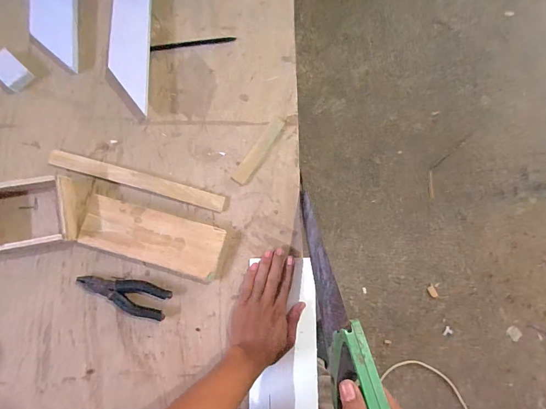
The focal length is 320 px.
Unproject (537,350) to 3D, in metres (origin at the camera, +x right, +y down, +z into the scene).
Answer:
(1.084, 0.600, 1.302)

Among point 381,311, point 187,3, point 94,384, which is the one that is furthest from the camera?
point 381,311

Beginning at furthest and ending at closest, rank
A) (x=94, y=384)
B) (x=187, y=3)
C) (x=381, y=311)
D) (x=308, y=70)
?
(x=308, y=70)
(x=381, y=311)
(x=187, y=3)
(x=94, y=384)

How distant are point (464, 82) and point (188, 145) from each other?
1.426m

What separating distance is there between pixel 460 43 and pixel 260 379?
1702mm

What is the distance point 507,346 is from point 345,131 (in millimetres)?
1116

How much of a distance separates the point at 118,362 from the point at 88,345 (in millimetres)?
55

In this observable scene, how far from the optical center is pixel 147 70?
55.5 centimetres

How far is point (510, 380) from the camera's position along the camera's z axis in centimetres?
128.6

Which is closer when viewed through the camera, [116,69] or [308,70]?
[116,69]

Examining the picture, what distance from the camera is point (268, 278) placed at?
0.527 meters

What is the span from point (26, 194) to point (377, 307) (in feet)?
4.039

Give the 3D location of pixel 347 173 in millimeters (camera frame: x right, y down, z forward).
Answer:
(317, -131, 1343)

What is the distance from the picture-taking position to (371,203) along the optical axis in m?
1.355

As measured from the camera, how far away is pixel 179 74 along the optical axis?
0.571 m

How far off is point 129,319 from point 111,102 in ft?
1.207

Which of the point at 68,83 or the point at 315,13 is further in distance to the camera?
the point at 315,13

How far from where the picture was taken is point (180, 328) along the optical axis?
1.712ft

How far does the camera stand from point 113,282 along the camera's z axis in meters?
0.518

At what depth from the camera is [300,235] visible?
56.3 centimetres

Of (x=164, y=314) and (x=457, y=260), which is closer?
(x=164, y=314)

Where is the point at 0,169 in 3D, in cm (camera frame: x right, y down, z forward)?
(-43.9, -5.6, 51.1)

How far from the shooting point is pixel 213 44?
59.0 cm
